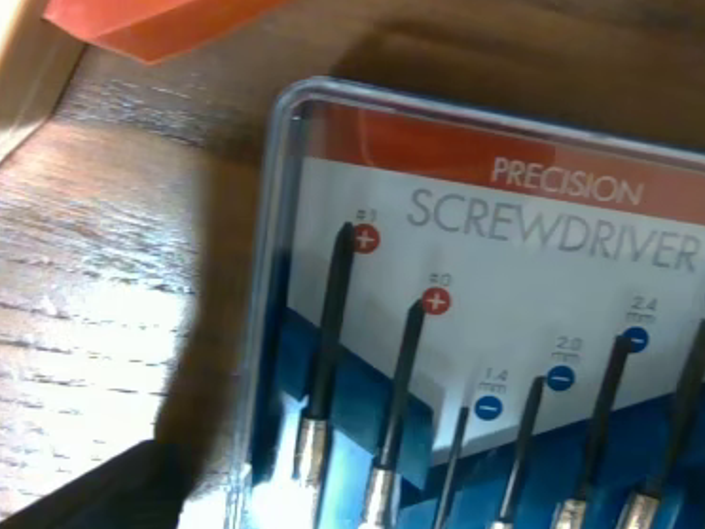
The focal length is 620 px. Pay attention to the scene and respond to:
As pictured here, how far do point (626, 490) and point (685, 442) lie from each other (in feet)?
0.037

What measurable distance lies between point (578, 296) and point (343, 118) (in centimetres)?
4.0

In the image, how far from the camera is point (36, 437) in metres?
0.103

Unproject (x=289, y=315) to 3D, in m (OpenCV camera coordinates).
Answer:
(-0.008, 0.007, 0.087)

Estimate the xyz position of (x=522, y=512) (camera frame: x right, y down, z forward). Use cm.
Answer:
(2.6, 3.8, 9.1)

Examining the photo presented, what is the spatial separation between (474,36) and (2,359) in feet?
0.274

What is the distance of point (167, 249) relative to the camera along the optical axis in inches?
3.60

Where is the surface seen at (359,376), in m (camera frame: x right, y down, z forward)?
(0.001, 0.016, 0.088)

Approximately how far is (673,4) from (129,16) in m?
0.066

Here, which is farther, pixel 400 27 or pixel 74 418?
pixel 74 418

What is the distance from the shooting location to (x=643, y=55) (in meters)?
0.077

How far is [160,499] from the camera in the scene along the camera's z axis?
3.18 inches

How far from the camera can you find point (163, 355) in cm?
9.6

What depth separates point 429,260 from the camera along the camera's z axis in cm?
8.4

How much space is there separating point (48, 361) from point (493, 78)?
0.254 ft

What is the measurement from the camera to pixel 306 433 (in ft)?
0.292

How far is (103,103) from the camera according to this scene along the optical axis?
8.6 centimetres

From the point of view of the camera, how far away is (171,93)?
8.5cm

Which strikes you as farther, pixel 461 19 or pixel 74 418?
pixel 74 418

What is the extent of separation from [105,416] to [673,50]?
9.9 centimetres

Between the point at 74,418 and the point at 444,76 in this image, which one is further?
the point at 74,418
